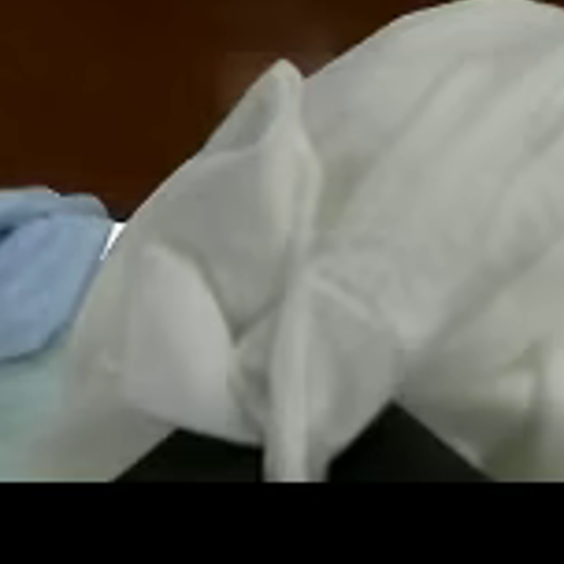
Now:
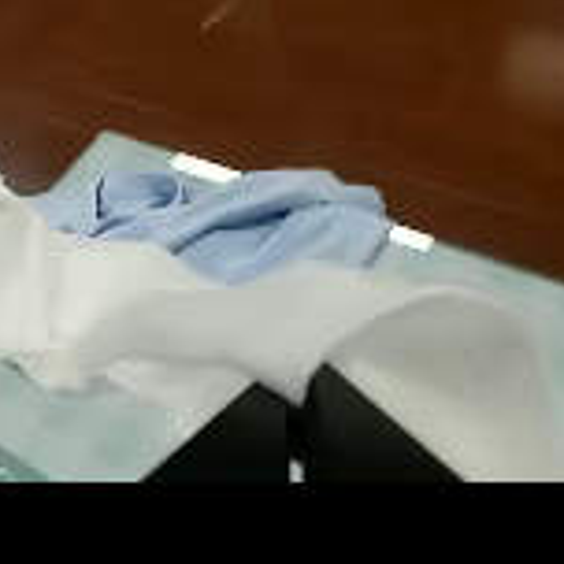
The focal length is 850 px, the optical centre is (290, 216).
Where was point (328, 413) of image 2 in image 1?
on the gripper
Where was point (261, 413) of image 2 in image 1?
on the gripper
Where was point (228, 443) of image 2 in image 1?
on the gripper
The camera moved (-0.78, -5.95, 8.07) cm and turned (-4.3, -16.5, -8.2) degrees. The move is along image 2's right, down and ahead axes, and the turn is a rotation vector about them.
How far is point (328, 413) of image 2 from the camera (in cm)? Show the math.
Same point in image 1: it moves with the camera, so can't triangulate
Depth ≈ 16.2 cm
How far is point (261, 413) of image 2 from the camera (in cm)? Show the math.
Same point in image 1: it moves with the camera, so can't triangulate
Depth ≈ 16.0 cm
